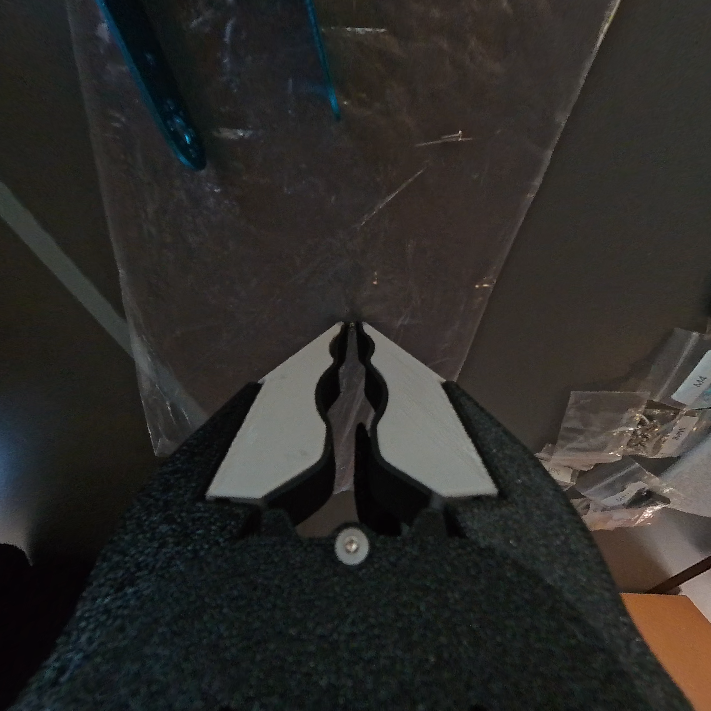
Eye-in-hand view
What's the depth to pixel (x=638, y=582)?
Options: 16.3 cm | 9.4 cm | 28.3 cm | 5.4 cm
28.3 cm
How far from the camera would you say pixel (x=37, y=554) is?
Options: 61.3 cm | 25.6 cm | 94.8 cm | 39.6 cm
25.6 cm
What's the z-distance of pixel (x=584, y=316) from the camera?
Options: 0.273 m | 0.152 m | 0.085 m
0.152 m
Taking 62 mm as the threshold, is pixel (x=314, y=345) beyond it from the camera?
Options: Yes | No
Yes
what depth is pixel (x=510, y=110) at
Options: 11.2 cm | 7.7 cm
11.2 cm
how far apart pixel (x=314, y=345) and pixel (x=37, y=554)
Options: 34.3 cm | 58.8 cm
34.3 cm
